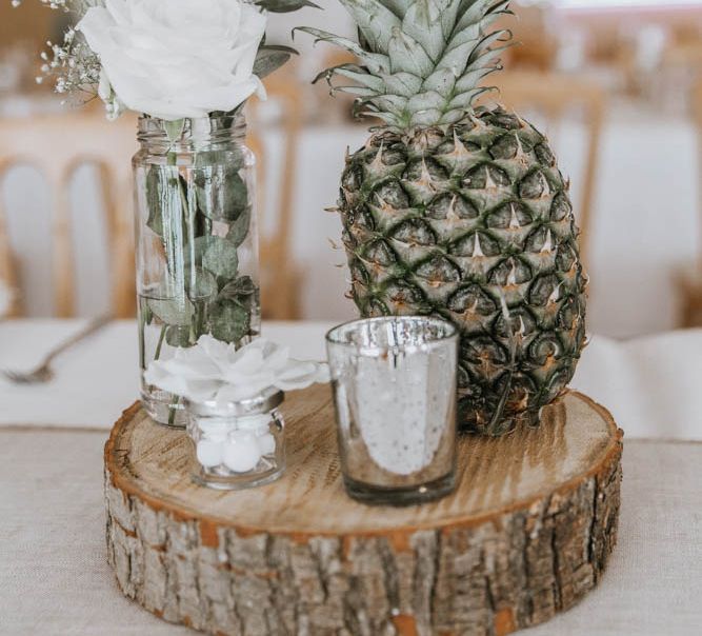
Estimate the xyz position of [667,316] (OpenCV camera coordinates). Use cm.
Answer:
(64, 0, 189)

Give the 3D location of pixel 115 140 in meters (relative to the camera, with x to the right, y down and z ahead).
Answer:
(-0.35, -0.27, 1.40)

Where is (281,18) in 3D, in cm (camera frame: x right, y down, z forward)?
(-34, -145, 450)

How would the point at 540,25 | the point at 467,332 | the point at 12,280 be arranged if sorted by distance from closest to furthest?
the point at 467,332, the point at 12,280, the point at 540,25

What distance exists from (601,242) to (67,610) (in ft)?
5.07

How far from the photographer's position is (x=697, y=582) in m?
0.53

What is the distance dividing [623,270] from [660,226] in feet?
0.36

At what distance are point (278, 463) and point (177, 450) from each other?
0.26 feet

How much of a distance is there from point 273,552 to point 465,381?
195 millimetres

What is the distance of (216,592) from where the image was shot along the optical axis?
49cm

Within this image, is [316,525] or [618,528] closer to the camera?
[316,525]

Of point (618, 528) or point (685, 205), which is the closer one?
point (618, 528)

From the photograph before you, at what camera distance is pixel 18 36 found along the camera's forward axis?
4480 millimetres

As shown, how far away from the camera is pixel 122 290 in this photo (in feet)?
4.58

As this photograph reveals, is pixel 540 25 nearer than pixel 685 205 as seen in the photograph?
No

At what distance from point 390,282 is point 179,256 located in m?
0.14

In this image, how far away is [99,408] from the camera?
85 centimetres

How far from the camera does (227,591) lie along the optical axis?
0.48 metres

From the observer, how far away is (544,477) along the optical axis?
20.6 inches

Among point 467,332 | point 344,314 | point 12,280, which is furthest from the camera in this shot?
point 344,314

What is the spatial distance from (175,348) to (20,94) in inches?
94.1

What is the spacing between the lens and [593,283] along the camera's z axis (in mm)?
1896

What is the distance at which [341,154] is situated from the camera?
193 cm
